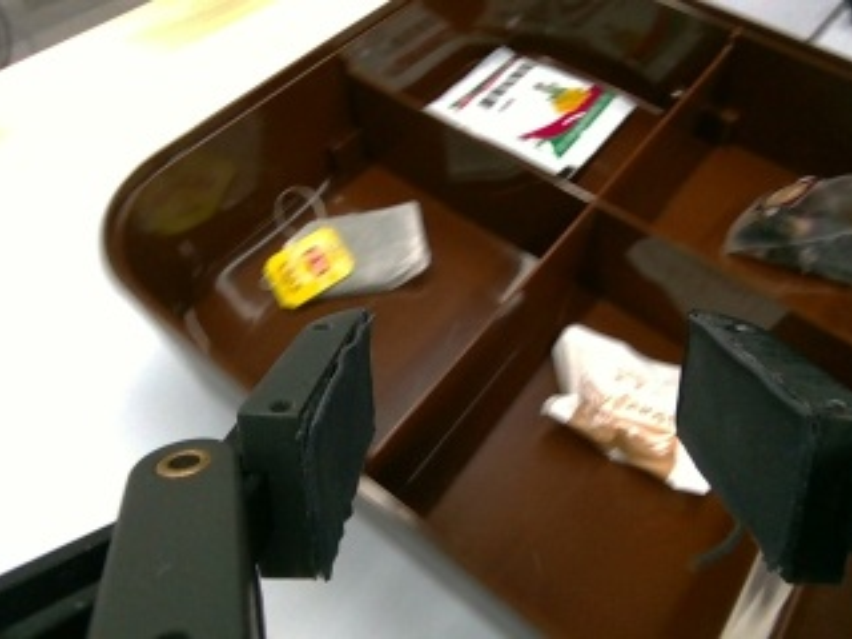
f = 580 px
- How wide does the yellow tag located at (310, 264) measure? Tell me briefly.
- Just about 33mm.
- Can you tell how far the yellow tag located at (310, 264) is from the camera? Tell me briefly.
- Around 238mm.
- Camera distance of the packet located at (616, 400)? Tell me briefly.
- It's about 207mm away.
